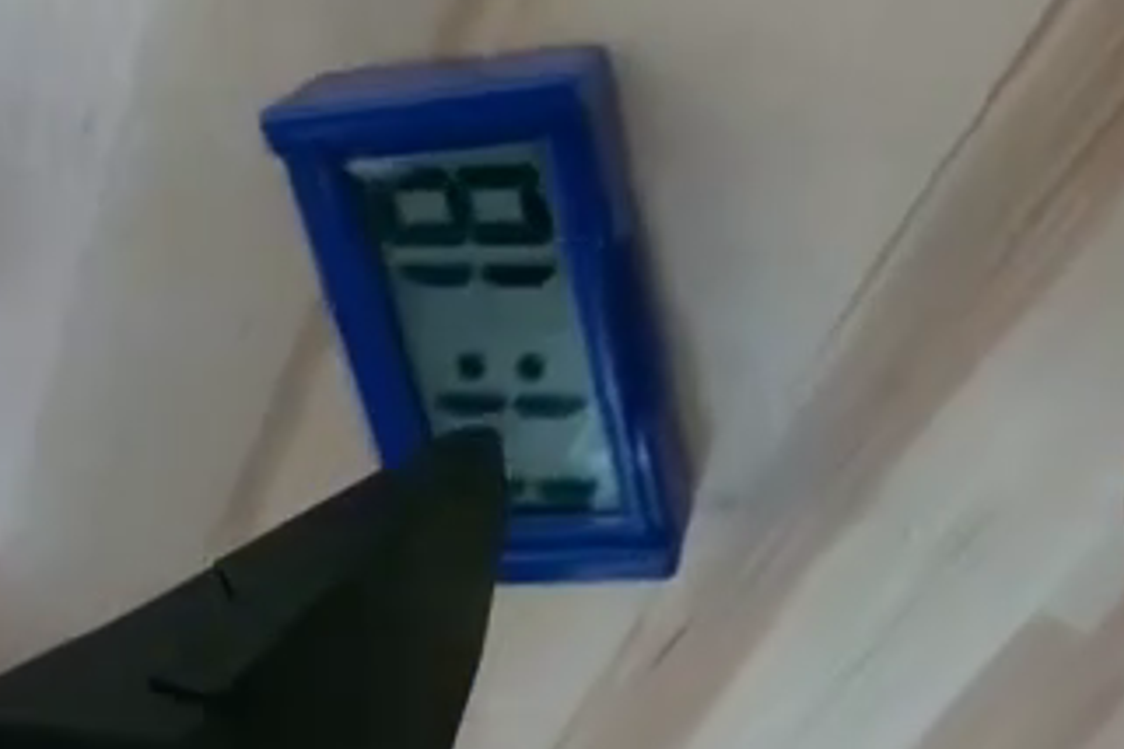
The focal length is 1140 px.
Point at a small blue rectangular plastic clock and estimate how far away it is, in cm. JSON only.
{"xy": [453, 159], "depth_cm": 11.7}
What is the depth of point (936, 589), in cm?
14.9
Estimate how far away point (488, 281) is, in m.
0.124
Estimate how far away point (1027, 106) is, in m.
0.121
